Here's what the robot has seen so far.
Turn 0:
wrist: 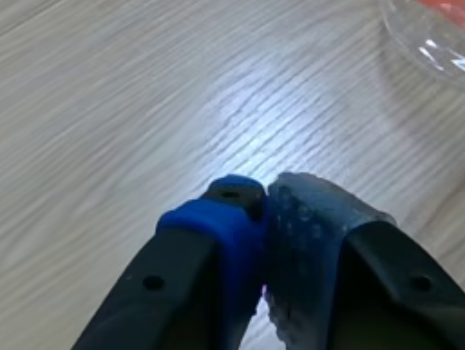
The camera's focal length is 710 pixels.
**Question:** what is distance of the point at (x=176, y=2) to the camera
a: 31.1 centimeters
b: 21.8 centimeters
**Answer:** a

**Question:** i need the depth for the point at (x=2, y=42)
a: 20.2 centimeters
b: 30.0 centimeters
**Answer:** b

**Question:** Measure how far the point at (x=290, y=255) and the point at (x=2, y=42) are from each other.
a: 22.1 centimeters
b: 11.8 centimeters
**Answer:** a

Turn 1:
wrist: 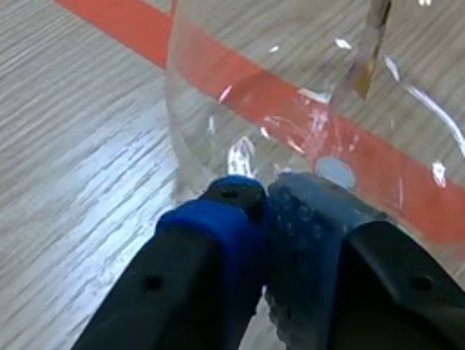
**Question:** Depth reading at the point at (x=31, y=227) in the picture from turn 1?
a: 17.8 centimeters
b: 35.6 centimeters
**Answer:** a

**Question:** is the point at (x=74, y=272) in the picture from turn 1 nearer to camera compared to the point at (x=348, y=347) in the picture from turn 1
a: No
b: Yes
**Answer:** a

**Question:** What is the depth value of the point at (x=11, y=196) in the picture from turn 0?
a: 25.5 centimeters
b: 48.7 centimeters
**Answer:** a

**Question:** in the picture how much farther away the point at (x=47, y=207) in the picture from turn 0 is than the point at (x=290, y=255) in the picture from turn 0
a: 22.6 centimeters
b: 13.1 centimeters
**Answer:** b

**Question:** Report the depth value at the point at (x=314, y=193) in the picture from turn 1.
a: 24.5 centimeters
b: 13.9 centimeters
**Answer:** b

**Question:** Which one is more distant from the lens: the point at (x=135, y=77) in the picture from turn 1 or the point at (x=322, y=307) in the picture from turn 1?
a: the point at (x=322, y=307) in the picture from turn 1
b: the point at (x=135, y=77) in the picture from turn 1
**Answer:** b

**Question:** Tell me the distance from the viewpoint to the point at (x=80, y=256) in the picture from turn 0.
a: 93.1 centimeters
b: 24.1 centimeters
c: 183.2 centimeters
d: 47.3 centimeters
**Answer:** b

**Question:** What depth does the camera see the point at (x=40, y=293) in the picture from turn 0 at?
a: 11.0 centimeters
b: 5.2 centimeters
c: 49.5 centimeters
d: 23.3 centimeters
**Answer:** d

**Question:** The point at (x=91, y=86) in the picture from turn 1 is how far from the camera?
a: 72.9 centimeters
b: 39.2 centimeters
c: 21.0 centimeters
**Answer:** c

